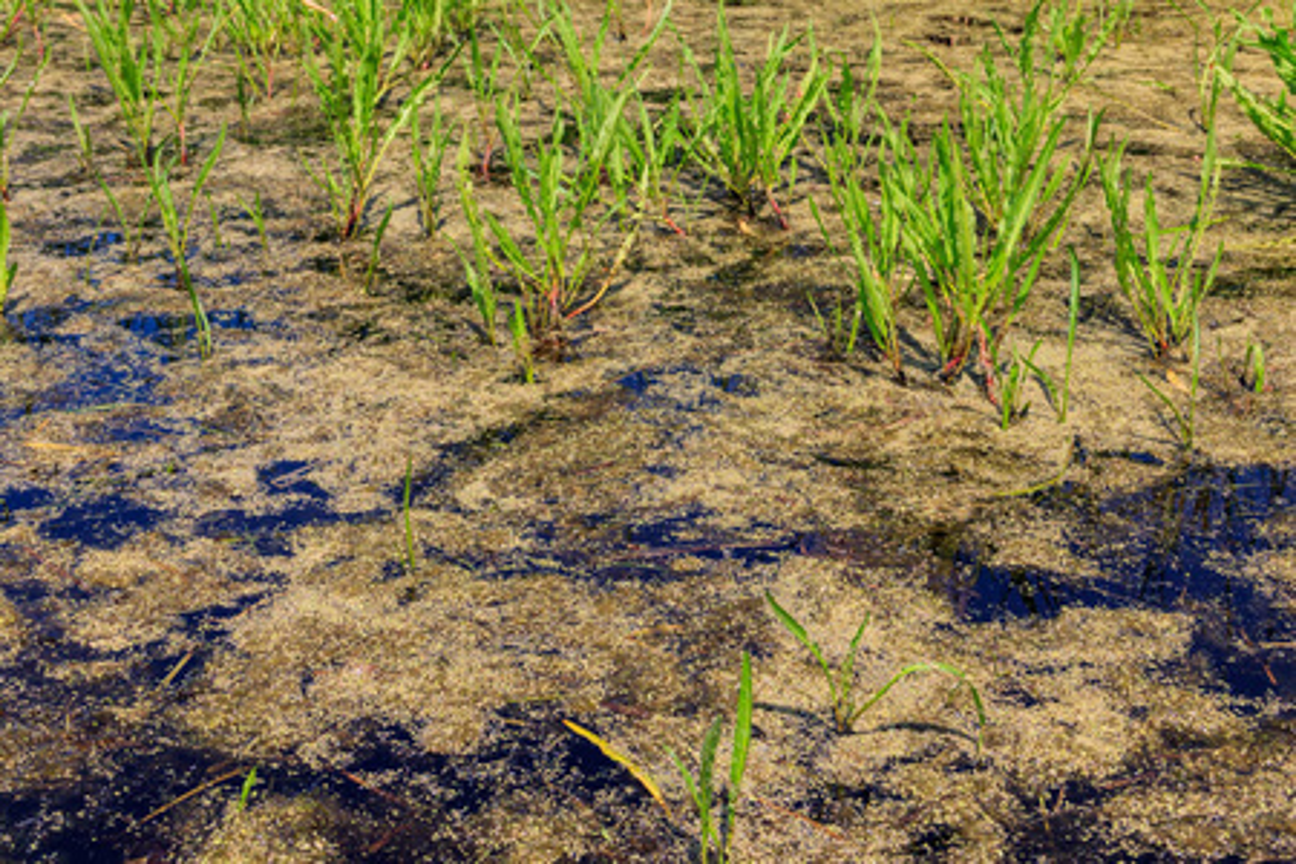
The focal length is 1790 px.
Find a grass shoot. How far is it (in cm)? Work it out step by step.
Location: (182, 228)
Edge pixels: (177, 156), (203, 355)
Size in pixels = √((203 − 177)² + (355 − 156)²) = 201 px
Physical size ≈ 27.7 cm
Distance from the camera = focal length × physical size / size in pixels = 1790 × 27.7 / 201 = 246.7 cm
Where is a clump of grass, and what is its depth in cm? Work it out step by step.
Location: (865, 231)
Edge pixels: (848, 67), (897, 378)
Size in pixels = √((897 − 848)² + (378 − 67)²) = 315 px
Physical size ≈ 40.9 cm
Distance from the camera = focal length × physical size / size in pixels = 1790 × 40.9 / 315 = 232.4 cm
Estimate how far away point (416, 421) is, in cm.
217.2
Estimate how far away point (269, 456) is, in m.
2.100
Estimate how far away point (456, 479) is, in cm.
207.0
